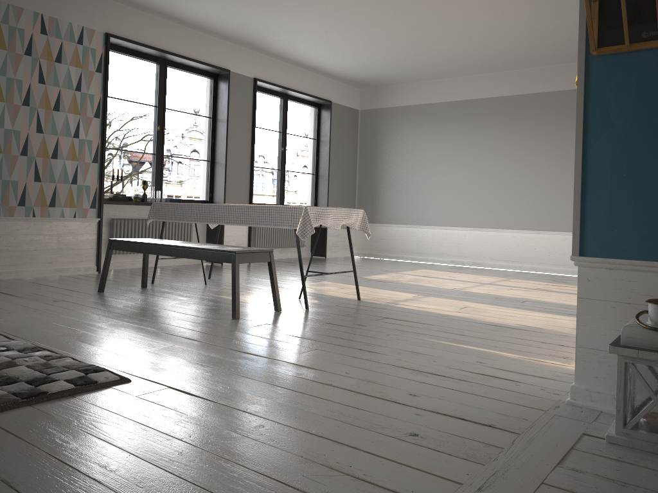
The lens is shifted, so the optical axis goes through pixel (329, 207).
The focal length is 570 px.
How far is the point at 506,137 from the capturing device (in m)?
8.60

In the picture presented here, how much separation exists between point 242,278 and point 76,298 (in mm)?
1966

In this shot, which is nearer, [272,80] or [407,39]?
[407,39]

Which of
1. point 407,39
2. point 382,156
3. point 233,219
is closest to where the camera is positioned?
point 233,219

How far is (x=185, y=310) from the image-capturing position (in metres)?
4.10

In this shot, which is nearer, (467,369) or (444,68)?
(467,369)

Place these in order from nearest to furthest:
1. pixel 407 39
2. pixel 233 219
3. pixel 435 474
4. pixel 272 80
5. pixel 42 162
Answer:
pixel 435 474, pixel 233 219, pixel 42 162, pixel 407 39, pixel 272 80

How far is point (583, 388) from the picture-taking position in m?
2.26

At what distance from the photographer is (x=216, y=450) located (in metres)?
1.72

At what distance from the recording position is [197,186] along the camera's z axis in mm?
46706

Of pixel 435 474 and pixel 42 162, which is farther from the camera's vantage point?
pixel 42 162

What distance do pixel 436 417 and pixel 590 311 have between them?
0.76 m

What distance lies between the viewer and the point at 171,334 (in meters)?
3.31

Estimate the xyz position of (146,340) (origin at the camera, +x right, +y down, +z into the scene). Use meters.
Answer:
(-1.01, 0.73, 3.13)

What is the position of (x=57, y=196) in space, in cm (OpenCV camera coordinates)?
(-278, -12, 582)

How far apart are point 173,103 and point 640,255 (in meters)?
45.3

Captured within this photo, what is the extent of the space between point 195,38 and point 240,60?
2.61 ft

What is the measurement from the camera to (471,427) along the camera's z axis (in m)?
1.99

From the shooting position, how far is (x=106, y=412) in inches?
79.2

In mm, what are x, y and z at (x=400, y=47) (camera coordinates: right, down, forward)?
(957, -2146, 7594)

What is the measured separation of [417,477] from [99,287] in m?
3.88

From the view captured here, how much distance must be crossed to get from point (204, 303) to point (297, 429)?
2.64m

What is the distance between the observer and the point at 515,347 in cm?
327
